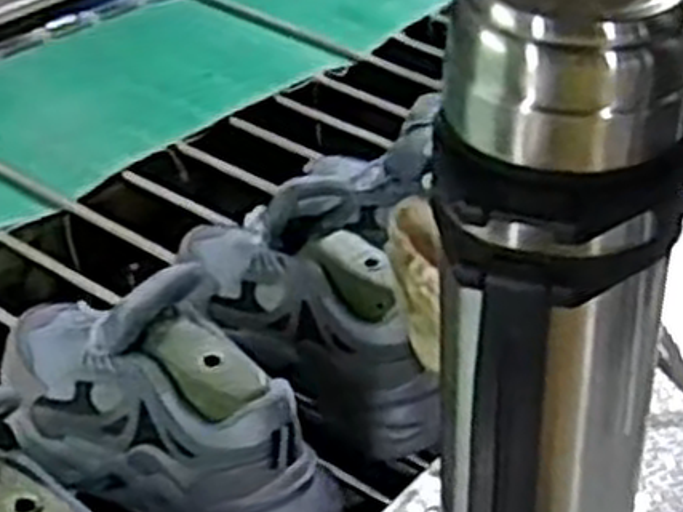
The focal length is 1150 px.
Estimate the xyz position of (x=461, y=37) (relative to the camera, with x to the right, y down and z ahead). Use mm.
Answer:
(49, -87, 461)

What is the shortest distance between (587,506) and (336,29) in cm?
96.9

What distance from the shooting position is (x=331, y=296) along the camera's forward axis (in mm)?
824

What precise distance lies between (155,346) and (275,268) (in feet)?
0.461

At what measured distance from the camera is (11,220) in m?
1.133

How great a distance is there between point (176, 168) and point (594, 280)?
81.6 cm

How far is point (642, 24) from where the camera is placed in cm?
44.3

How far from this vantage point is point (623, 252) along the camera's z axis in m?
0.474

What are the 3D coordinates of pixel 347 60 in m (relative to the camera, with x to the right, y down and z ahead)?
(0.013, -0.228, 1.377)

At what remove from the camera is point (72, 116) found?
1.298 meters

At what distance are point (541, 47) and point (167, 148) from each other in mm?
810

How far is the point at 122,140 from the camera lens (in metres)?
1.246

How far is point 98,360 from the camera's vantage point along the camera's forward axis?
78.9cm

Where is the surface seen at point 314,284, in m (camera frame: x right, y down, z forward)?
(-0.017, 0.021, 0.833)

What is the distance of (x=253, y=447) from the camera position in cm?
73.1

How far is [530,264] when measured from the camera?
1.534ft
